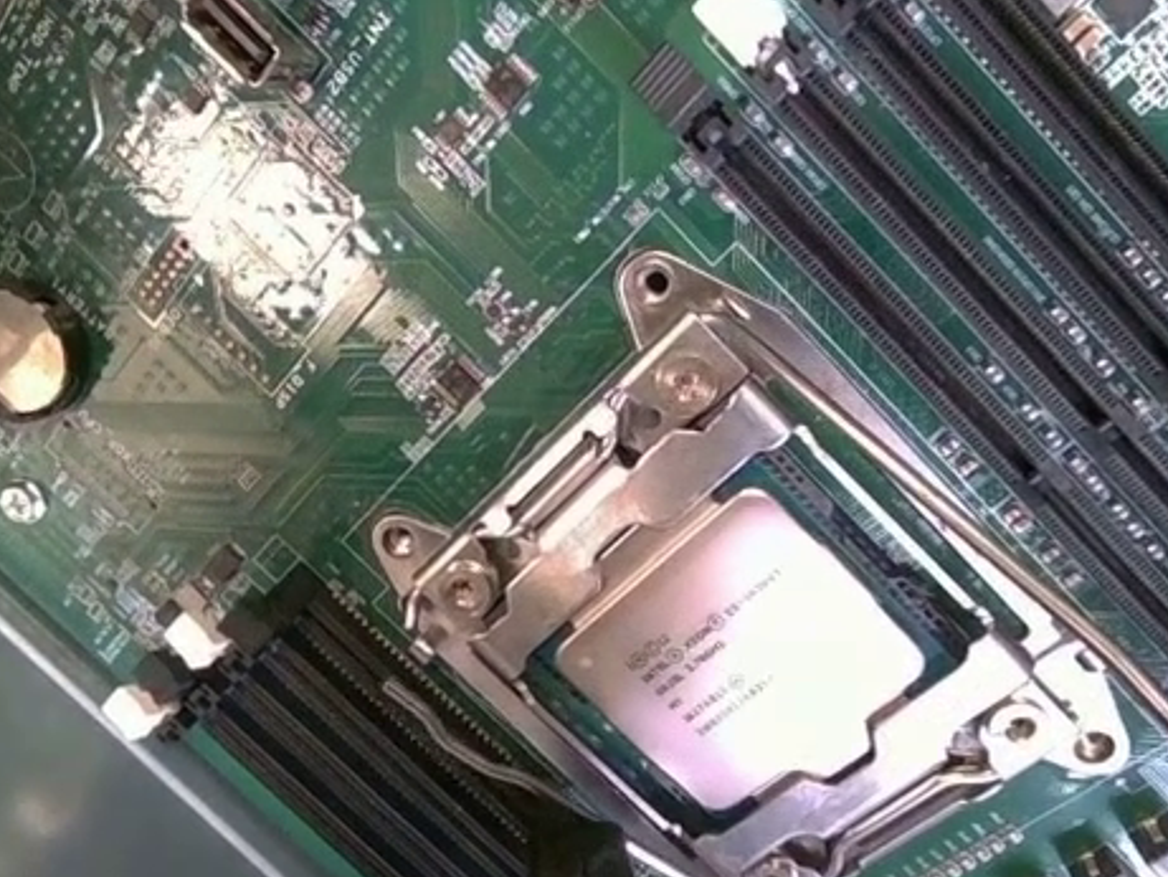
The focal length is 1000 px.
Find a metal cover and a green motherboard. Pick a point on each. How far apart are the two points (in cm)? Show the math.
Metal cover: at (741, 660), depth ≈ 14.6 cm
Green motherboard: at (335, 267), depth ≈ 14.7 cm
Gap in the image plane ≈ 8.3 cm
Depth gap = 14.7 - 14.6 = 0.1 cm
Distance = √(gap in the image plane² + depth gap²) = √(8.3² + 0.1²) = 8.3 cm
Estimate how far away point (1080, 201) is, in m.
0.121
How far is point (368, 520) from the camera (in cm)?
16.1
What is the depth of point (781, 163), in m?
0.124
